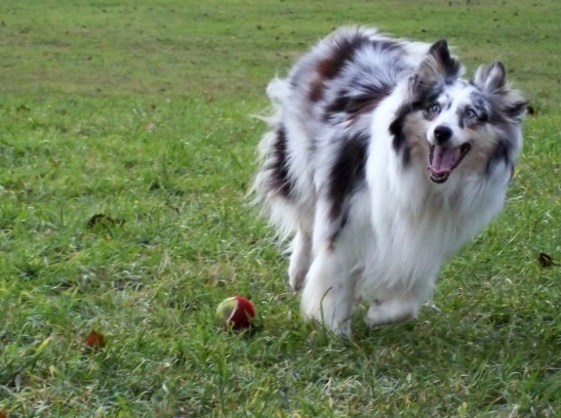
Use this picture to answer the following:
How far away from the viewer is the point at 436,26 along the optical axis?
18814 millimetres

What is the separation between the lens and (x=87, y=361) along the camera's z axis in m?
3.80

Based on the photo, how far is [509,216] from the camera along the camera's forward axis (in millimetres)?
6028

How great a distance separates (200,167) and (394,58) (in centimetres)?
229

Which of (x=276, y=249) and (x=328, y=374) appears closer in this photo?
(x=328, y=374)

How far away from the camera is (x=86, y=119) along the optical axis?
29.2 feet

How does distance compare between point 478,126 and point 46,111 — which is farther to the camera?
point 46,111

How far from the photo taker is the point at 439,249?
13.9 feet

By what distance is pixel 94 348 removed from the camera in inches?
154

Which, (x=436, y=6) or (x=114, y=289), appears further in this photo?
(x=436, y=6)

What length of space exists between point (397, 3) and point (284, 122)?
19.1 meters

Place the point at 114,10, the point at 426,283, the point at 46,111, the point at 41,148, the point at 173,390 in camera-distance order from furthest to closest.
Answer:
the point at 114,10 > the point at 46,111 > the point at 41,148 > the point at 426,283 > the point at 173,390

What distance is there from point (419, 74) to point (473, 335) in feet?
3.79

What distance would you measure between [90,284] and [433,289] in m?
1.62

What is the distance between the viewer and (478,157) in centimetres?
401

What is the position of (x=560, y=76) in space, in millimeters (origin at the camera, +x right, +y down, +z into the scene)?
(3756, -1781, 13311)

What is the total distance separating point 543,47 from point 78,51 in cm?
751

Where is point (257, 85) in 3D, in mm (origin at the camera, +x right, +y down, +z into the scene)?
(-284, -1556, 12553)

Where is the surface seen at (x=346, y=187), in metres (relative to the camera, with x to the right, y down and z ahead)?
(0.29, -0.09, 4.39)

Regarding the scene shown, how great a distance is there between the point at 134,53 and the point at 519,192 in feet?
32.6

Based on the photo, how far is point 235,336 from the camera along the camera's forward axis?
4.14 m

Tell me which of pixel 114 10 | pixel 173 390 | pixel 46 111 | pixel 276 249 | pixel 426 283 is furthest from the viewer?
pixel 114 10

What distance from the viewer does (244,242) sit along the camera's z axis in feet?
18.3
